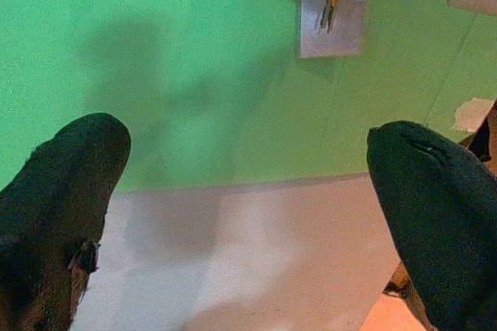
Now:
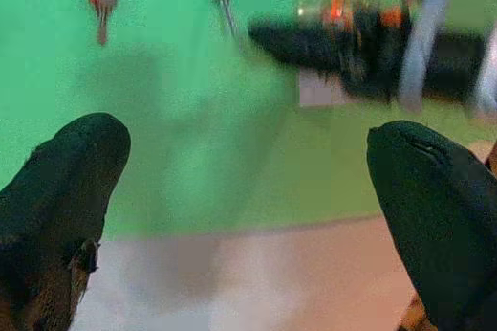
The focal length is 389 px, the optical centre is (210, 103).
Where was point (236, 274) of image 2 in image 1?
[235, 229]
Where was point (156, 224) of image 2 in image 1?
[155, 178]
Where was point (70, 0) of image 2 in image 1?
out of view
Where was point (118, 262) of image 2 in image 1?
[117, 217]
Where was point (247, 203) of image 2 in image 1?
[246, 157]
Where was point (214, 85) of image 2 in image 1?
[213, 33]
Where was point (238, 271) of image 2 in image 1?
[236, 226]
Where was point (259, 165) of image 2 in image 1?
[258, 118]
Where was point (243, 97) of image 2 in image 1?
[243, 45]
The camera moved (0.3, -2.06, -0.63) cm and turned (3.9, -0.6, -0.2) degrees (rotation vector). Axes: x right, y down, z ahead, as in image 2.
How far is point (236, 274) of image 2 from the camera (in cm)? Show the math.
Match in image 1: (235, 229)
Lens distortion: small
With the camera's turn undone = (235, 229) rotated by (-3.9, 0.6, 0.2) degrees = (239, 259)
Disparity in y = 259 - 274 = -15 px
Pixels from centre = 259 - 103 = 156 px
Depth = (focal length * move down - pixels from centre * move ahead) / disparity = (389 * (-2.06) - 156 * (-0.63)) / (-15) = (-801.34 - (-98.28)) / (-15) = -703.06 / (-15) = 46.9 cm
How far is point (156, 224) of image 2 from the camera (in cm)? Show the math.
Match in image 1: (155, 178)
Lens distortion: small
With the camera's turn undone = (155, 178) rotated by (-3.9, 0.6, 0.2) degrees = (158, 206)
Disparity in y = 206 - 224 = -18 px
Pixels from centre = 206 - 103 = 103 px
Depth = (focal length * move down - pixels from centre * move ahead) / disparity = (389 * (-2.06) - 103 * (-0.63)) / (-18) = (-801.34 - (-64.89)) / (-18) = -736.45 / (-18) = 40.9 cm
